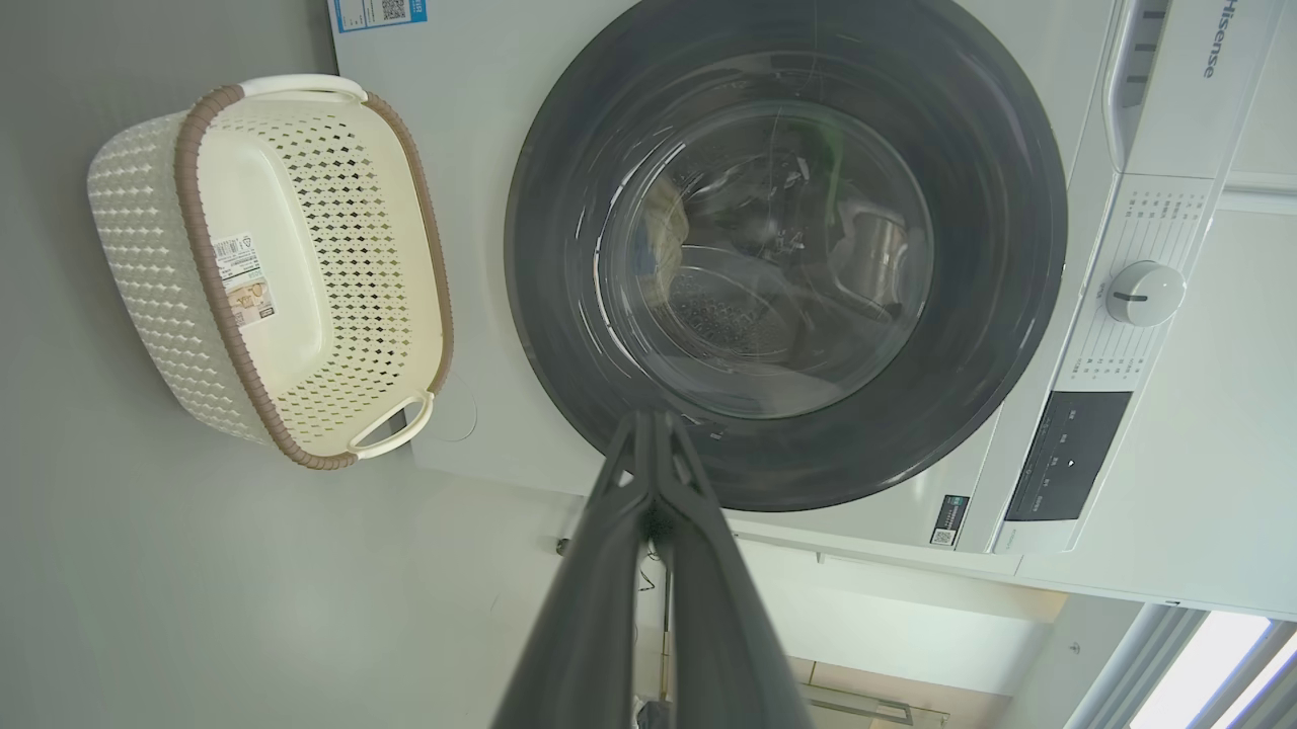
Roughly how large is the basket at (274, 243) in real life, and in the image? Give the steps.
True size: about 28.3 cm
Endpoints: (222, 88), (348, 464)
Size in the image = sqrt((348 - 222)^2 + (464 - 88)^2) = 397 px
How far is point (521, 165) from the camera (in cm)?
43.6
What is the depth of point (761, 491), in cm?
49.4
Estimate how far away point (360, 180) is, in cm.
44.9
